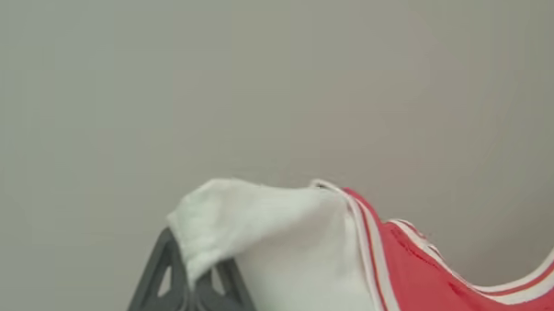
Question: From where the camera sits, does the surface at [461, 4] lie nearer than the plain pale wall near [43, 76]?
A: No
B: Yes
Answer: A

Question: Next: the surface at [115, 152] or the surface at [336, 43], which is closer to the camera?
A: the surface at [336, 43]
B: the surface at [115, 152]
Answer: B

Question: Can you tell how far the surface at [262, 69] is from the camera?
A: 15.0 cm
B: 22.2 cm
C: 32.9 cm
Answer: C

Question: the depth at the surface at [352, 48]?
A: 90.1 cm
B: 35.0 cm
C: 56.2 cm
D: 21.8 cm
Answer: B

